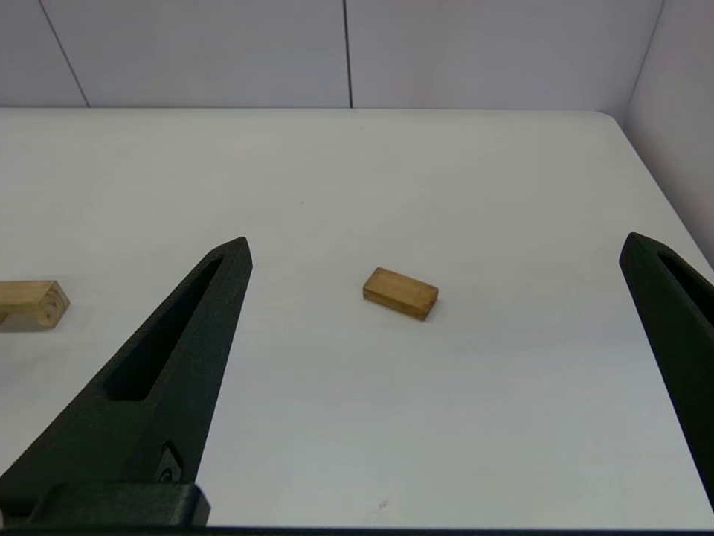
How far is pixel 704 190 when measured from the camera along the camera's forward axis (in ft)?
1.751

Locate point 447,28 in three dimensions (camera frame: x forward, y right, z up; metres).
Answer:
(0.671, 0.129, 0.339)

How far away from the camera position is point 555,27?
2.154 feet

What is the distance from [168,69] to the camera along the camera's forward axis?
746 mm

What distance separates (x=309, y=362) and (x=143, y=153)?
1.479 ft

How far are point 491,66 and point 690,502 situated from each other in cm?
60.7

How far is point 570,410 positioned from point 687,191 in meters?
0.387

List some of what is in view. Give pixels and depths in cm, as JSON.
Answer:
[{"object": "rectangular block", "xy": [400, 293], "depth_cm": 43.4}, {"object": "arched block", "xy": [16, 303], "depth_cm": 43.0}]

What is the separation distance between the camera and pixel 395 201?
0.571m

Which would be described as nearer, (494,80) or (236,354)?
(236,354)

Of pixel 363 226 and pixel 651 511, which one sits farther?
pixel 363 226

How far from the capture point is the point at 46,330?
0.446m

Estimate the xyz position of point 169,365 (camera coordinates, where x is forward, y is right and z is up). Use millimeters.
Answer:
(85, -32, -17)

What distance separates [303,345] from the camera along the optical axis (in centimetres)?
41.4

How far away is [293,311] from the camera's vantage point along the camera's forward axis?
1.458 ft

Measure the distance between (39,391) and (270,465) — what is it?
0.204 metres

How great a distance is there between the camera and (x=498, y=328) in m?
0.415

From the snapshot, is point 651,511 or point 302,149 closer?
point 651,511
